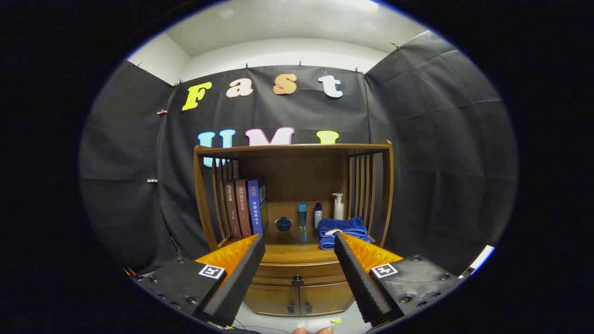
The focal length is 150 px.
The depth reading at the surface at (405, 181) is 0.825 meters.
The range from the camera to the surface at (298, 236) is 0.571 meters.
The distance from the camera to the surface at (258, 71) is 1.098 meters.
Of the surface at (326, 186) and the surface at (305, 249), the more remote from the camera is the surface at (326, 186).
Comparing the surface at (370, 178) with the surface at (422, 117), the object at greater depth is the surface at (422, 117).
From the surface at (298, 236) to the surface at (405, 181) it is 0.780 meters.
